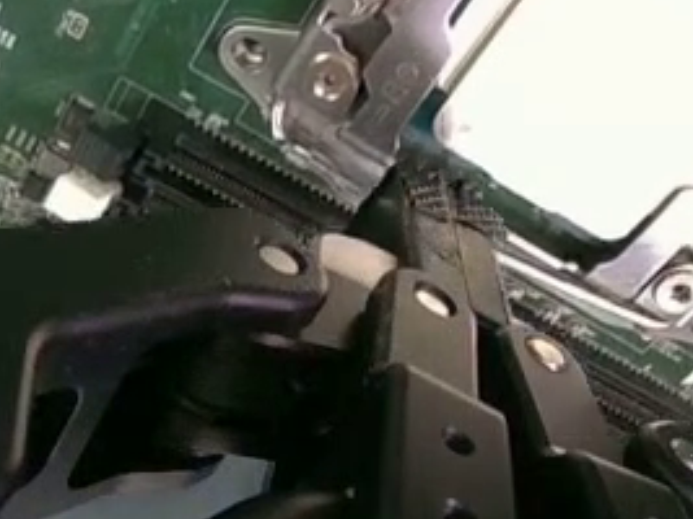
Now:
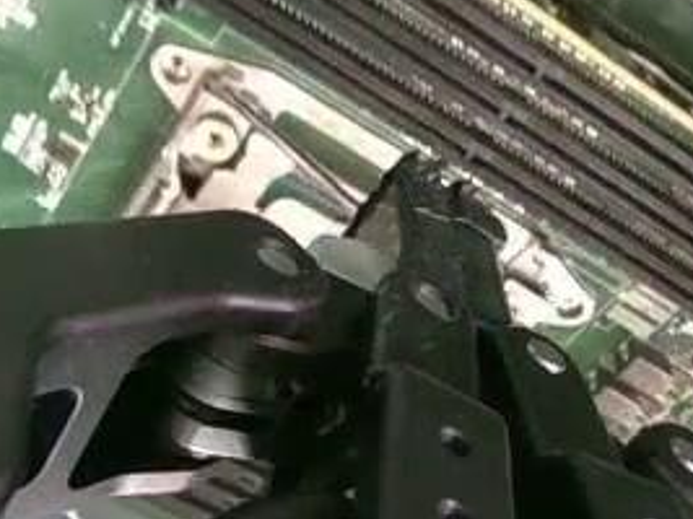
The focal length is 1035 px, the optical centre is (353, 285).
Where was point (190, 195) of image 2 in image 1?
out of view
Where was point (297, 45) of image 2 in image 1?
out of view
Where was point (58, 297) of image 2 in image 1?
on the gripper
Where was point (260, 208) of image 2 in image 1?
out of view
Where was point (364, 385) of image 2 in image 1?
on the gripper
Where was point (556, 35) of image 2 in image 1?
out of view
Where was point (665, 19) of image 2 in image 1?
out of view
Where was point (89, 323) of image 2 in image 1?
on the gripper
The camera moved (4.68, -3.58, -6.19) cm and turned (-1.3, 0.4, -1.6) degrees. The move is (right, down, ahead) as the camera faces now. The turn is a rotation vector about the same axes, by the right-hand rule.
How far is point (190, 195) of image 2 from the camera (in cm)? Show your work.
Match in image 1: out of view, so can't triangulate
Estimated depth ≈ 20.2 cm
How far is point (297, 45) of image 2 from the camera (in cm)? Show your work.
Match in image 1: out of view, so can't triangulate
Estimated depth ≈ 18.4 cm
